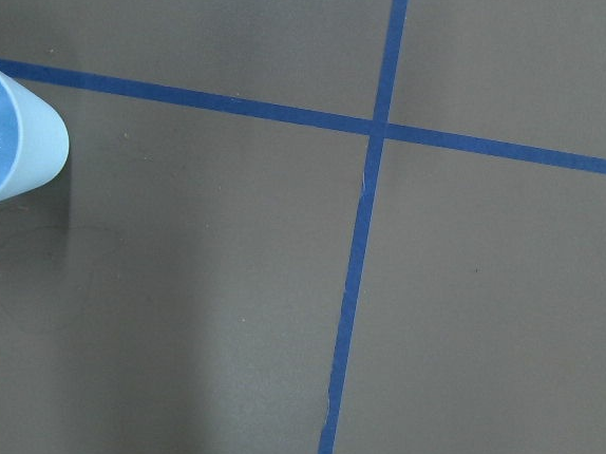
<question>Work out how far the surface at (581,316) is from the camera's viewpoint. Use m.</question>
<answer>It's 0.351m away.</answer>
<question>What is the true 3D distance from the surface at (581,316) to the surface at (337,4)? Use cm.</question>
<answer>The distance is about 27.6cm.</answer>
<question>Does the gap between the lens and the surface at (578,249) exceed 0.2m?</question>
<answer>Yes.</answer>
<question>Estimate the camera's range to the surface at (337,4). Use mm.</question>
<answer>I'd say 311mm.</answer>
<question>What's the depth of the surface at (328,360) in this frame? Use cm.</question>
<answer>Close to 33.6cm.</answer>
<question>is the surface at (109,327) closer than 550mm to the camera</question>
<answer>Yes.</answer>
